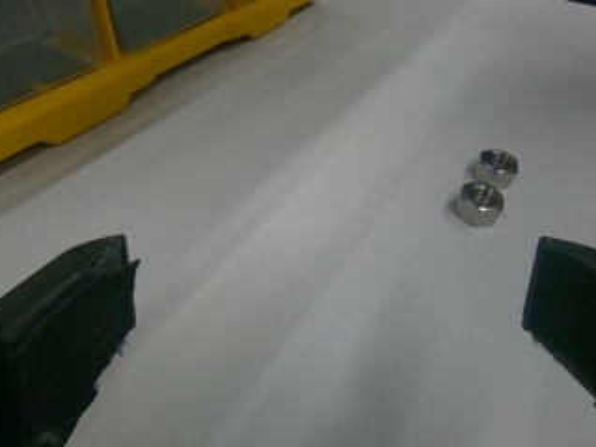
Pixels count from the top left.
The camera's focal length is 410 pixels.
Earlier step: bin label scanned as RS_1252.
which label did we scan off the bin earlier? The bin label was scanned as RS_1252.
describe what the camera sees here Two shiny hex nuts sit close together on a white surface, with a yellow-framed case at the top left and dark gripper fingers at the left and right edges.
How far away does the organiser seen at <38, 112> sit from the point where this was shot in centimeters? about 21.6 cm
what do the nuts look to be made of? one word Metal
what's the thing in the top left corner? It looks like a yellow-framed case or organiser with clear panels.
